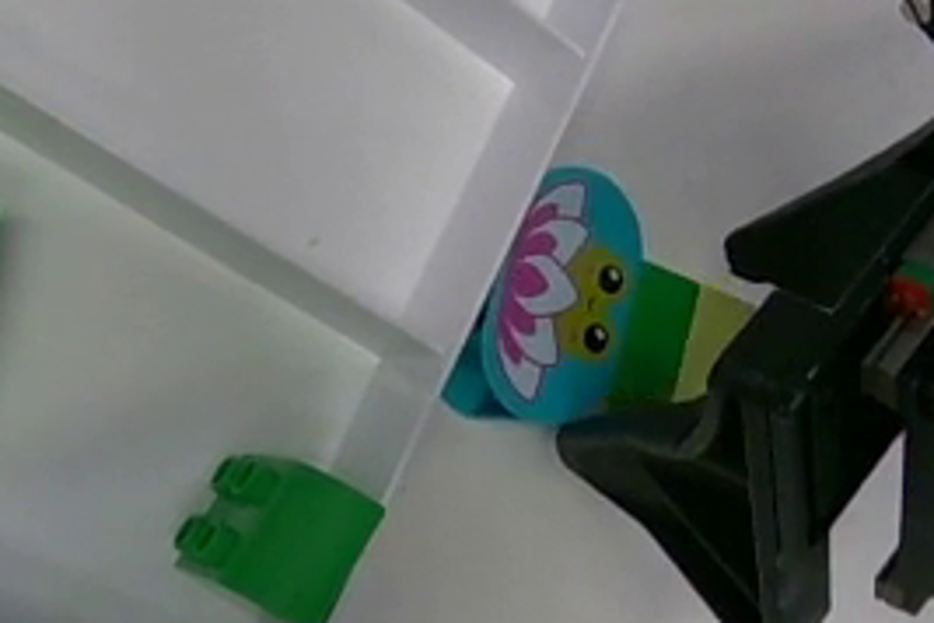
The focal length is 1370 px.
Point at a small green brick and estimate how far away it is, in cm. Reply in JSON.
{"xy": [281, 540], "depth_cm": 29.1}
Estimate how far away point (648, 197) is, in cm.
37.8
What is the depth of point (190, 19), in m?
0.312
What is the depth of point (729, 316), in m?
0.355
